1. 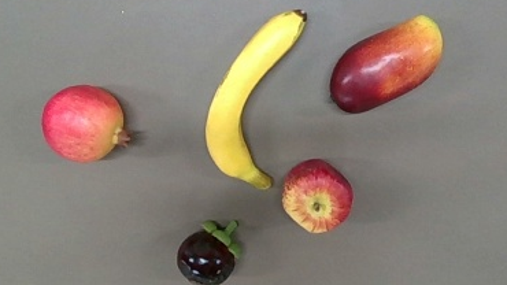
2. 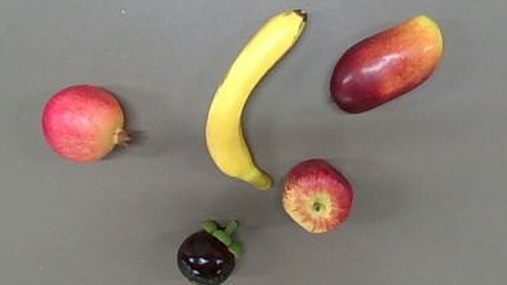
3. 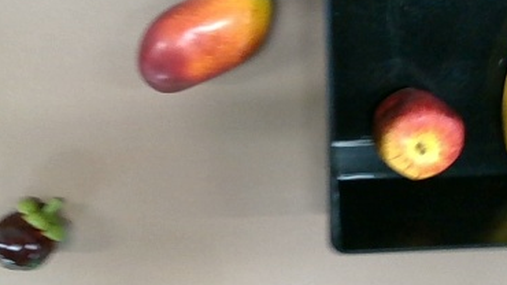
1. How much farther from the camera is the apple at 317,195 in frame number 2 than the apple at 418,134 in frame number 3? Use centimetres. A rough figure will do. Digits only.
9
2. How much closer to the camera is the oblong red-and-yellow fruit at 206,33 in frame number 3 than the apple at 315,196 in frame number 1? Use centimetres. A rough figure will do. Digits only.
12
